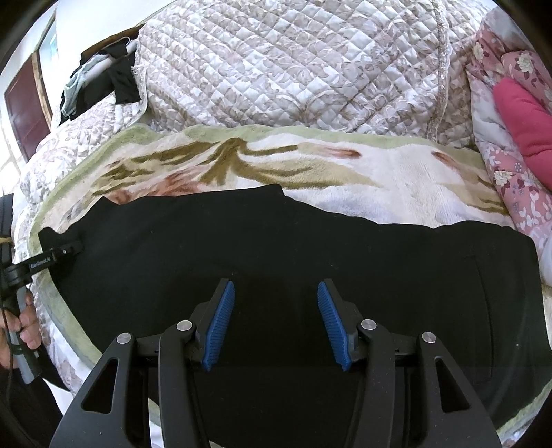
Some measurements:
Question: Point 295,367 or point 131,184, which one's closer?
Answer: I'd say point 295,367.

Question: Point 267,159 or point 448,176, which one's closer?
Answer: I'd say point 448,176.

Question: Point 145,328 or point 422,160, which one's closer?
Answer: I'd say point 145,328.

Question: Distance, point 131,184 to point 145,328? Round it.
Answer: Close to 30 cm.

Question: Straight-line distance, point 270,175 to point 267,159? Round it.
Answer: About 4 cm, straight-line.

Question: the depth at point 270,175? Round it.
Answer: Point 270,175 sits about 28 cm away.

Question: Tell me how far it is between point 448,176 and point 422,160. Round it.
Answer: Straight line: 5 cm.

